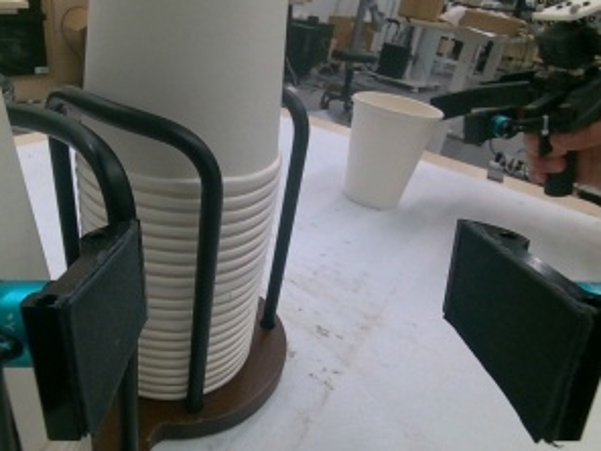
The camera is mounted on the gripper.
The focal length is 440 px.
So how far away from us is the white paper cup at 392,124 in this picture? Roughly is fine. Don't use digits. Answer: fourteen inches
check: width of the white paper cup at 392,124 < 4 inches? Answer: yes
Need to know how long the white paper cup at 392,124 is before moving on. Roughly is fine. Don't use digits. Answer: four inches
